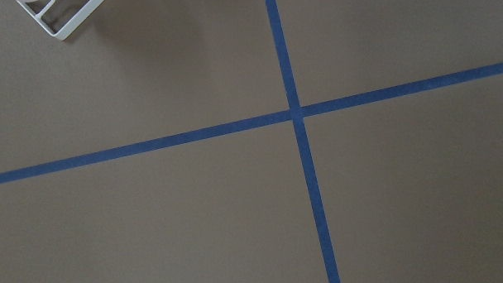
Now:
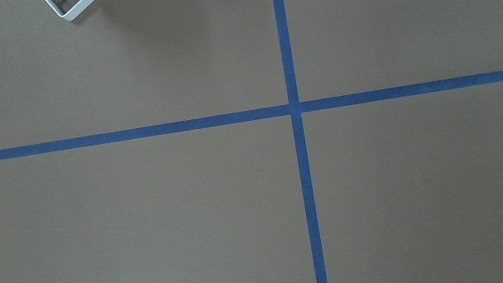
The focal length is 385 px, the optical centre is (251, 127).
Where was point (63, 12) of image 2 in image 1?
[54, 32]
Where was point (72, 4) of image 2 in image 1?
[63, 23]
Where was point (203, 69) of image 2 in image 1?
[200, 80]
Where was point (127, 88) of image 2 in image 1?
[124, 104]
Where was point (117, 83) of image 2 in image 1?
[112, 99]
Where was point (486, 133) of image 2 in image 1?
[494, 126]
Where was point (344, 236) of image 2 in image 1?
[356, 242]
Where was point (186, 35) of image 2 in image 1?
[181, 46]
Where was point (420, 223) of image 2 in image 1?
[434, 223]
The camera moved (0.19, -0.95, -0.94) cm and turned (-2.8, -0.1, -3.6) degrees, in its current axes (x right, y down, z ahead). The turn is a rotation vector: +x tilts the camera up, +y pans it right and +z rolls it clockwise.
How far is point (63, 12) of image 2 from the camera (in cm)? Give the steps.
In image 1: (54, 32)
Lens distortion: small
Without the rotation = (54, 32) rotated by (2.8, 0.1, 3.6) degrees = (59, -1)
Parallax in y = -1 − 12 = -13 px
Pixels from centre = -1 − 127 = -128 px
Depth = (focal length × move down − pixels from centre × move ahead) / parallax = (385 × (-0.95) − (-128) × (-0.94)) / (-13) = (-365.75 − 120.32) / (-13) = -486.07 / (-13) = 37.4 cm
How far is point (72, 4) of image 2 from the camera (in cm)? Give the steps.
In image 1: (63, 23)
Lens distortion: small
Without the rotation = (63, 23) rotated by (2.8, 0.1, 3.6) degrees = (69, -9)
Parallax in y = -9 − 4 = -13 px
Pixels from centre = -9 − 127 = -136 px
Depth = (focal length × move down − pixels from centre × move ahead) / parallax = (385 × (-0.95) − (-136) × (-0.94)) / (-13) = (-365.75 − 127.84) / (-13) = -493.59 / (-13) = 38.0 cm
